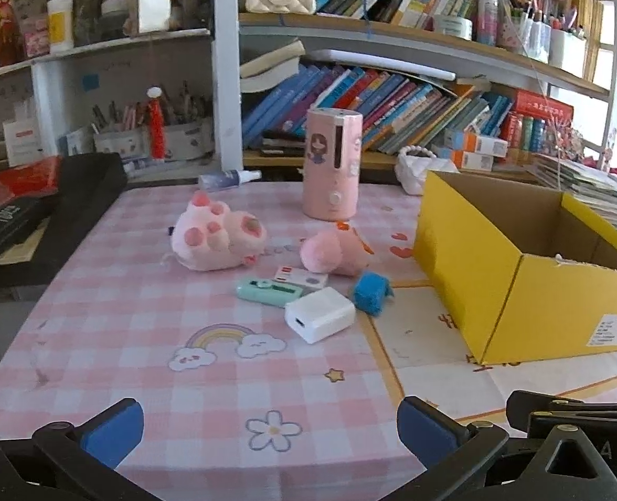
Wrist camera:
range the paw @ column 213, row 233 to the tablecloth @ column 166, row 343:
14 cm
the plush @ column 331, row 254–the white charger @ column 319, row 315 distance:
9 cm
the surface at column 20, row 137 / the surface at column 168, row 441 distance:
84 cm
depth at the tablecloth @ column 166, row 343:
34 cm
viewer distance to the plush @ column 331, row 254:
43 cm
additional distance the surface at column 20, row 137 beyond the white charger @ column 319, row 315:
35 cm
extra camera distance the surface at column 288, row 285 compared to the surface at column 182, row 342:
7 cm
